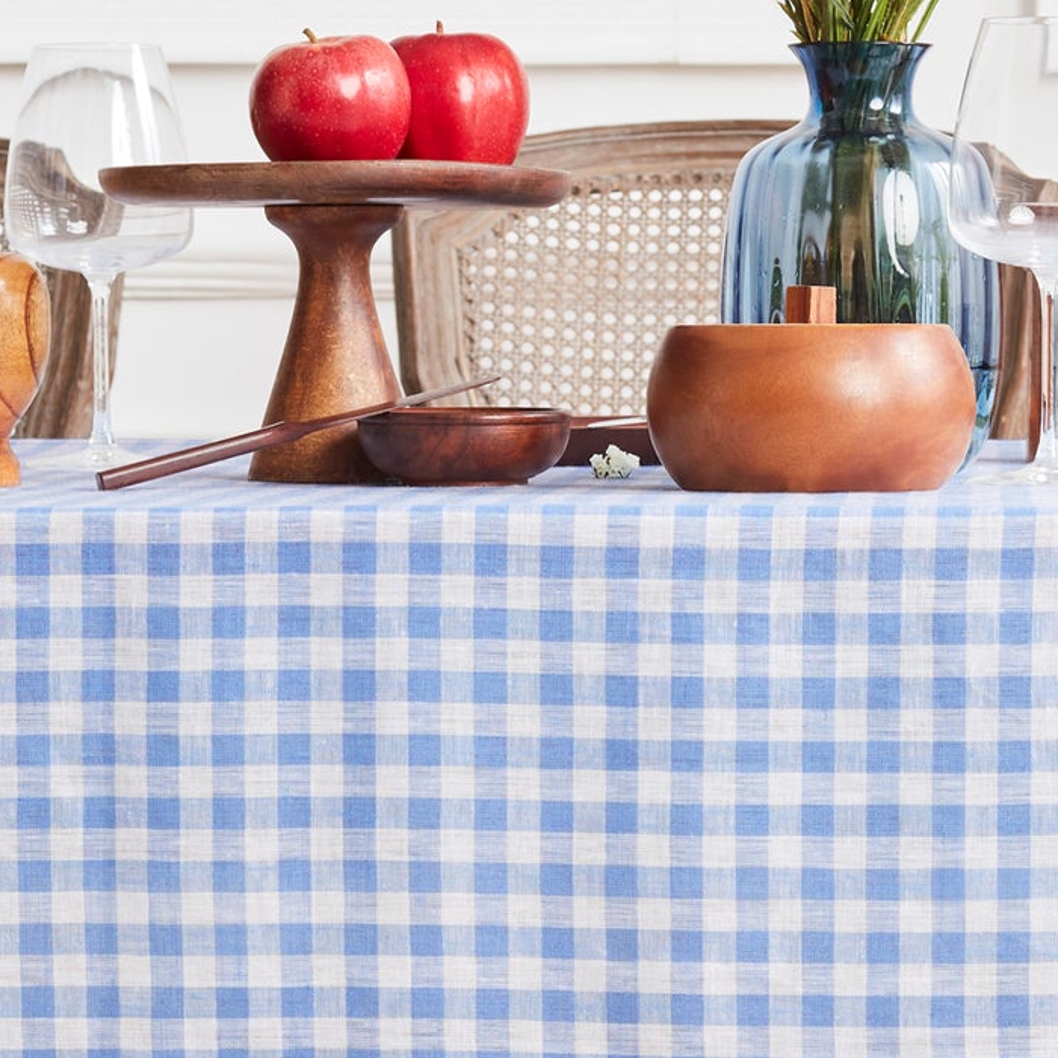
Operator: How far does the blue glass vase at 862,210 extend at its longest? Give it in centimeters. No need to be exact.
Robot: About 22 centimeters.
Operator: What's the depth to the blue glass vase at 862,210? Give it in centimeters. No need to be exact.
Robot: 233 centimeters or so.
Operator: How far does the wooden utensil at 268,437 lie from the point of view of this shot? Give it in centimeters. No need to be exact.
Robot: It's 214 centimeters away.
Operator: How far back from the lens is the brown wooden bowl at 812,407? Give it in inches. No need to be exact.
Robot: Roughly 80 inches.
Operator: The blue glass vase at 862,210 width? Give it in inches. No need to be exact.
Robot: 6 inches wide.
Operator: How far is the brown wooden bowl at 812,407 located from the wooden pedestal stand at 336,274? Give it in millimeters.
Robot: It comes to 328 millimeters.
